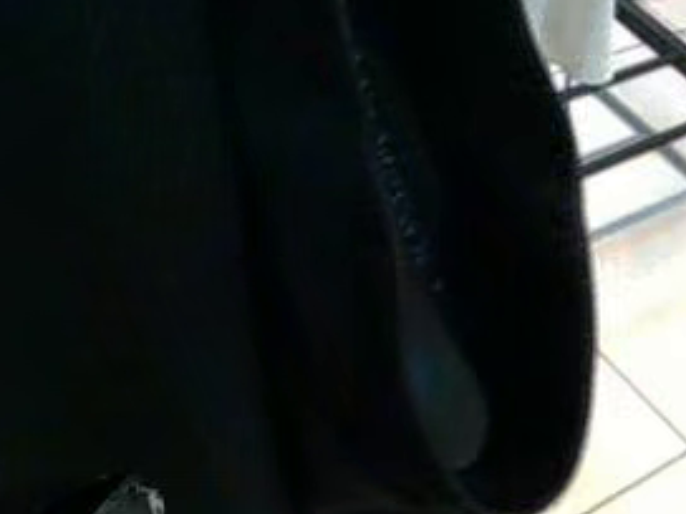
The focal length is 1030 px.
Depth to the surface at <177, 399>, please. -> 11.1 cm
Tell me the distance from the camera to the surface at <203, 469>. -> 11.7 cm
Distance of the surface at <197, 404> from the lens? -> 11.2 cm
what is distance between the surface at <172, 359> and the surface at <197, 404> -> 0.7 cm
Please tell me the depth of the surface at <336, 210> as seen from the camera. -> 10.4 cm
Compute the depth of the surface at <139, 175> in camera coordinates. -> 9.9 cm
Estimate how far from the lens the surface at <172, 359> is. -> 10.8 cm
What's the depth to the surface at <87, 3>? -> 9.2 cm
